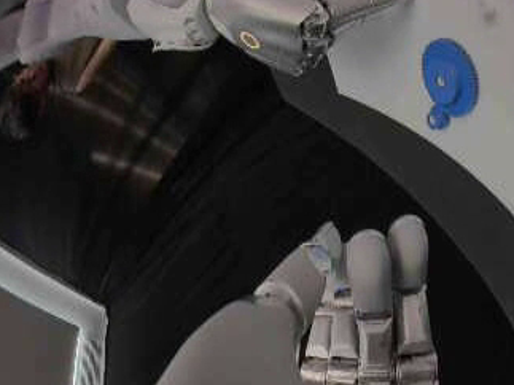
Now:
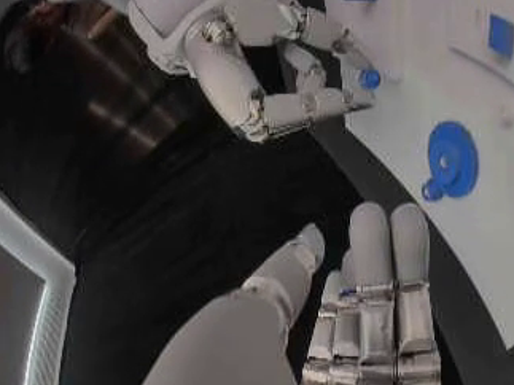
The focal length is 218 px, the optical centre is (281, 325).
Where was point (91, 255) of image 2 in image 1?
[119, 294]
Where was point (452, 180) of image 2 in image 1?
[454, 97]
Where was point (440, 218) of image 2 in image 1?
[450, 144]
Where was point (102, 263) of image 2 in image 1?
[130, 300]
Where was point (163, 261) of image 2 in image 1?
[187, 282]
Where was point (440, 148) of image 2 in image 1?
[434, 69]
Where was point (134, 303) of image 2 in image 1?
[165, 328]
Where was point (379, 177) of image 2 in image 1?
[381, 129]
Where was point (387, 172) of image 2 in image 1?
[388, 121]
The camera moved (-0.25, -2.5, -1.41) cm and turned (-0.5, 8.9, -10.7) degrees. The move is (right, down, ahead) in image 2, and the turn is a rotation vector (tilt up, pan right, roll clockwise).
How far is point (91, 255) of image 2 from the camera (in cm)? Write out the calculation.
Same point in image 1: (119, 294)
Lens distortion: too large to triangulate
Depth ≈ 101.4 cm
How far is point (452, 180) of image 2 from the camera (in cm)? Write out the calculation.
Same point in image 1: (454, 97)
Lens distortion: too large to triangulate
Depth ≈ 14.6 cm
